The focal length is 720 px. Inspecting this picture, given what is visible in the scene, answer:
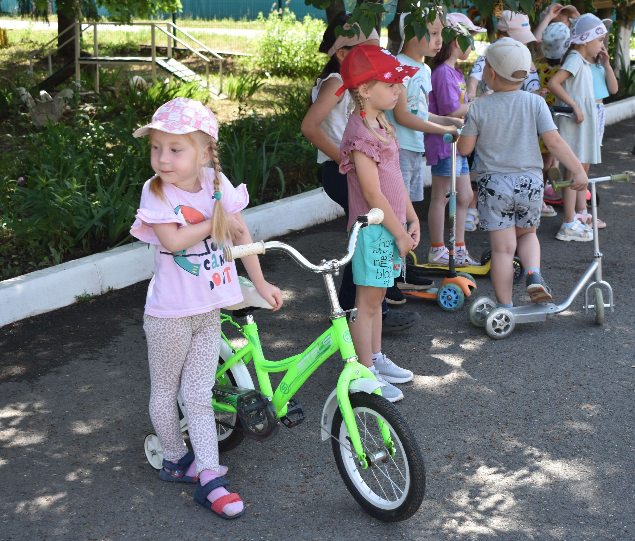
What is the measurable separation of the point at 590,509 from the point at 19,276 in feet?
12.7

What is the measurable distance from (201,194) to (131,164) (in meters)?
3.98

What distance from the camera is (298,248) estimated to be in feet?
20.8

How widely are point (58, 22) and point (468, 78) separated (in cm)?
1192

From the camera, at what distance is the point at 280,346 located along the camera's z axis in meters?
4.55

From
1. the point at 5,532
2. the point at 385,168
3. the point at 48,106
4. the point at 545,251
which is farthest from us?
the point at 48,106

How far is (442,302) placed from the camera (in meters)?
5.09

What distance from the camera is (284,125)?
849 cm

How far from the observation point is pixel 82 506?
118 inches

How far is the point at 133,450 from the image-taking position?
11.3ft

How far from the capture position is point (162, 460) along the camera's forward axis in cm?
323

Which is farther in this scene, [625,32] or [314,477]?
[625,32]

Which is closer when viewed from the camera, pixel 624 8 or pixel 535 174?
pixel 535 174

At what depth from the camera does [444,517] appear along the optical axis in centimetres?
295

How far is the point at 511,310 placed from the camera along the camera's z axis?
468cm

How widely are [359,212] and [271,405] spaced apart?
1191mm

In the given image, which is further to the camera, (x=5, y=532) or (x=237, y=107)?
(x=237, y=107)

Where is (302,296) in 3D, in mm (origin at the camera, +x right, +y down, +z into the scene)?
(-115, 191, 5367)

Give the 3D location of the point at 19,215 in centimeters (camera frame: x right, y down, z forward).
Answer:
(-246, -46, 596)

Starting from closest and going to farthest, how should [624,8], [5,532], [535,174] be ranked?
[5,532] < [535,174] < [624,8]

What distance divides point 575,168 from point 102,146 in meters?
4.56

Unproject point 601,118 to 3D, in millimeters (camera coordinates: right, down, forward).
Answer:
(2605, -1390, 6602)

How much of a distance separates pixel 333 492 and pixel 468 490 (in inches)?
23.1
